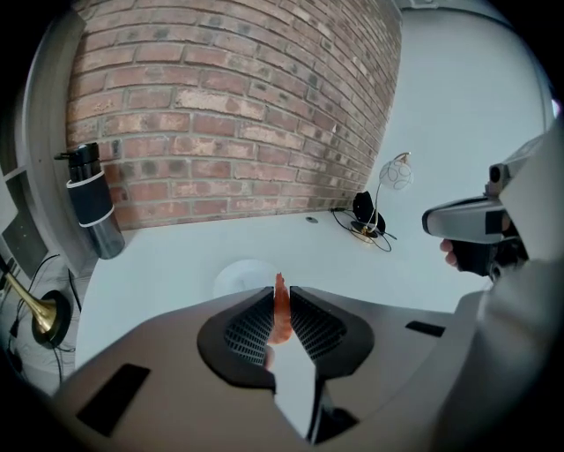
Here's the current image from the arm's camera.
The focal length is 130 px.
The shrimp at (280,317) or point (205,115), which one's closer?
A: point (205,115)
B: the shrimp at (280,317)
-> B
Point (372,218) or point (176,161), which one's closer?
A: point (372,218)
B: point (176,161)
-> B
Point (165,194) or point (388,196), which one's closer?
A: point (388,196)
B: point (165,194)
-> B
Point (282,273) or point (315,101), which one's closer?
A: point (282,273)
B: point (315,101)
-> A
Based on this photo, what's the distance between point (176,161) and the shrimp at (280,317)?
A: 76.3 centimetres
B: 150.4 centimetres
C: 38.7 centimetres
-> C
